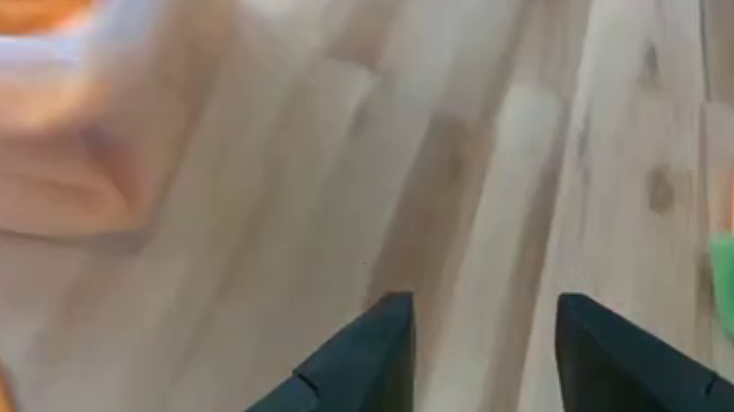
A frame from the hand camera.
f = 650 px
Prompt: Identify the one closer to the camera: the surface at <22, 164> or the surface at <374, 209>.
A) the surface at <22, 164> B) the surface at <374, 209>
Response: A

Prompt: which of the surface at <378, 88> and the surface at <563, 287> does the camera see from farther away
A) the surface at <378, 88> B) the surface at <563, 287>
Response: A

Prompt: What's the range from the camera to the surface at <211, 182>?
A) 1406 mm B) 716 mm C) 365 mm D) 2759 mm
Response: C

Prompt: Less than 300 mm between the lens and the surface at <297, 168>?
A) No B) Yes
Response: A

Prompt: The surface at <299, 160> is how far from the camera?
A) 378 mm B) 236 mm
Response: A

